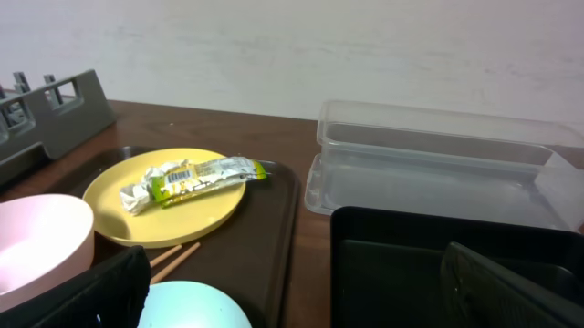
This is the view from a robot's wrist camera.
**Is the light blue bowl located at 185,304 positioned nearer to the camera than the plate located at 161,228, or farther away from it? Answer with closer or farther.**
Closer.

**in the photo, does the light blue bowl located at 185,304 have to go down or up to get to the plate located at 161,228?**
Up.

**Which way do you shift the gripper sideways to narrow the gap between it and the light blue bowl located at 185,304?**
Left.

**Without touching the camera, which way should the plate located at 161,228 be moved sideways so that it's centred horizontally in the frame?**
Right.

**Determine whether the black tray located at 238,262 lies to the left or right of the gripper fingers in image coordinates.**
Left.

